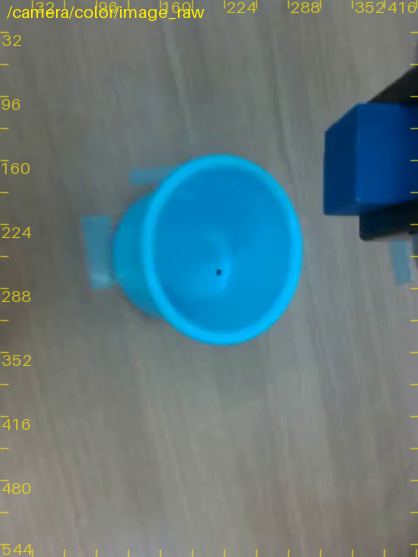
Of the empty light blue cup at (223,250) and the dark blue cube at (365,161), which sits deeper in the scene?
the empty light blue cup
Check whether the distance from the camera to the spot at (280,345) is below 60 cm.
yes
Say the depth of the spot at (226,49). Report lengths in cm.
about 36.4 cm
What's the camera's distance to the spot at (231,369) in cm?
about 36.8 cm
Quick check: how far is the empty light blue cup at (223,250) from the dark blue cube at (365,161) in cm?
about 22.3 cm
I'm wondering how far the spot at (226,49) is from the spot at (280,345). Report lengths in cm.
about 21.0 cm
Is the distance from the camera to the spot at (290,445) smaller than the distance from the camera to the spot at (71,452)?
no
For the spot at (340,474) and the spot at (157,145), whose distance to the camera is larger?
the spot at (340,474)
